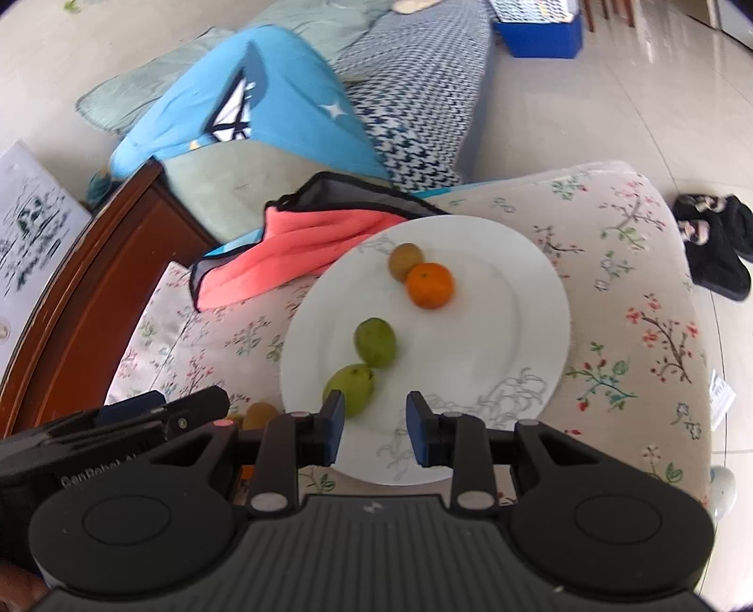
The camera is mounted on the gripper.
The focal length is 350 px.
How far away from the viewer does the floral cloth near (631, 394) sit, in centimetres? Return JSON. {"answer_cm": 15}
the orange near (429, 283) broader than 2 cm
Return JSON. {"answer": true}
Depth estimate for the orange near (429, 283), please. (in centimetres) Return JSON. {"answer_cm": 23}
